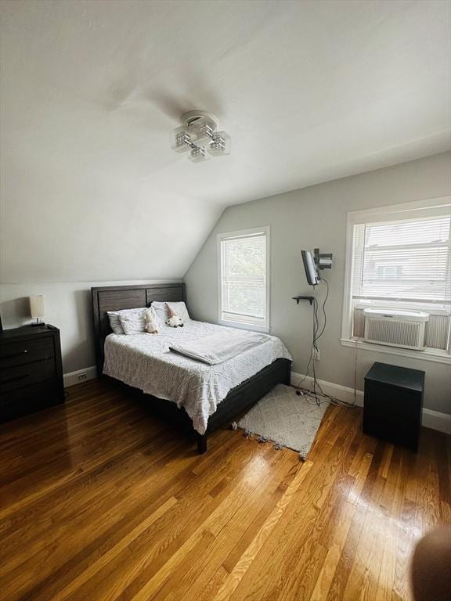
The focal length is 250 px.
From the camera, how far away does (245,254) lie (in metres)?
3.61

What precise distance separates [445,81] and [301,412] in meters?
2.68

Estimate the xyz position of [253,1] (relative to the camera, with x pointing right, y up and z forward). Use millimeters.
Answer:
(106, 1142, 949)

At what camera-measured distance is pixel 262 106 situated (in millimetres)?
1510

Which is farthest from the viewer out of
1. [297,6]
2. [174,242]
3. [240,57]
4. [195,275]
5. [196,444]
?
[195,275]

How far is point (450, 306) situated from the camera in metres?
2.22

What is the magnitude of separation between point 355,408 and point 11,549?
9.37 ft

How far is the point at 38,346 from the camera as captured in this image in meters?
2.65

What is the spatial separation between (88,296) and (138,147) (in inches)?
89.1

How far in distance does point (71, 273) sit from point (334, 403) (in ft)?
11.5

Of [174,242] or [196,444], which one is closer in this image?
[196,444]

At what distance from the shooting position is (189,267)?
4.38 m

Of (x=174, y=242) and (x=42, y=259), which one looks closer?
(x=42, y=259)

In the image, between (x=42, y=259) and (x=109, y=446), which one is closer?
(x=109, y=446)

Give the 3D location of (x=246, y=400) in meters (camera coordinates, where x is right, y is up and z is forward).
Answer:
(0.21, -0.99, 2.47)

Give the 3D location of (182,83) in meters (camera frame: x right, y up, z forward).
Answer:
(-0.23, 1.15, 1.31)

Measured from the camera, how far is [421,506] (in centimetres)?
157

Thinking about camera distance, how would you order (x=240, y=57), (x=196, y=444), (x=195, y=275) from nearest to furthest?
(x=240, y=57) → (x=196, y=444) → (x=195, y=275)

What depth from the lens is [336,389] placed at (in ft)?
9.31

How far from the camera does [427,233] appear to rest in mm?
2285

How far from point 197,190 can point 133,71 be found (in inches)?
66.5

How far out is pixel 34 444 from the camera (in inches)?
84.6

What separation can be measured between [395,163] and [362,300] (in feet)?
4.40
